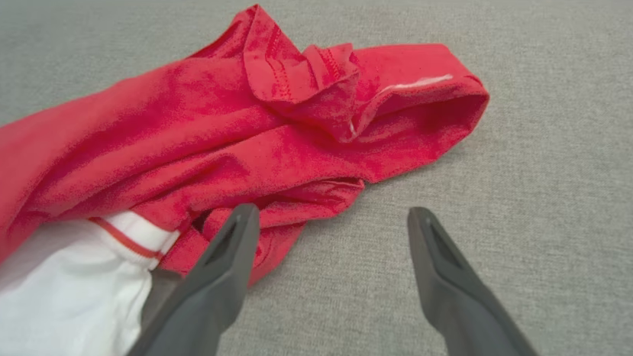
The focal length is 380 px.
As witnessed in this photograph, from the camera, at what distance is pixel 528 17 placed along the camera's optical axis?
28.8 cm

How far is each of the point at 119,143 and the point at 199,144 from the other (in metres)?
0.033

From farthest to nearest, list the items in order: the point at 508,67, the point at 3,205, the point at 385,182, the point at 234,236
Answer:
the point at 508,67
the point at 385,182
the point at 3,205
the point at 234,236

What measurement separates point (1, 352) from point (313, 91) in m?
0.159

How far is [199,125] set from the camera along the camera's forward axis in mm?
163

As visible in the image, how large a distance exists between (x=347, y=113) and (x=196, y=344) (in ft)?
0.386

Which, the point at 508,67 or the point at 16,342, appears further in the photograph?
the point at 508,67

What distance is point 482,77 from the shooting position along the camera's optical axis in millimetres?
238

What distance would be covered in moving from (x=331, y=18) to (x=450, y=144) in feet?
0.548

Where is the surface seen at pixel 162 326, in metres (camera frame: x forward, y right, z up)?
(0.067, -0.028, -0.027)

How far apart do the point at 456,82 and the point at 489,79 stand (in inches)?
3.27

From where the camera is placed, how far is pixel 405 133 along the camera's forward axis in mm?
186

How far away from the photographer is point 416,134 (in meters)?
0.188

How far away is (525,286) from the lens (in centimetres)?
15.8

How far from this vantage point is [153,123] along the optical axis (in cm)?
16.4

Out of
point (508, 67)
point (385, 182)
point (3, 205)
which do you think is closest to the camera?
point (3, 205)

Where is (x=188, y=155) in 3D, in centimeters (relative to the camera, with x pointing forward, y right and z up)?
(16.1, -5.4, 1.0)

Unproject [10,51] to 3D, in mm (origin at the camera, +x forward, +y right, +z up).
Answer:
(313, -260, 108)

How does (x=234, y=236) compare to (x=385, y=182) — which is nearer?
(x=234, y=236)

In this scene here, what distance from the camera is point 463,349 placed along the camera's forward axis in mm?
72

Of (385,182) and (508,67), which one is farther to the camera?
(508,67)

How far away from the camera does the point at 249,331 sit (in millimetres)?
158

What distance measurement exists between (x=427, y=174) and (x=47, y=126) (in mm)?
174
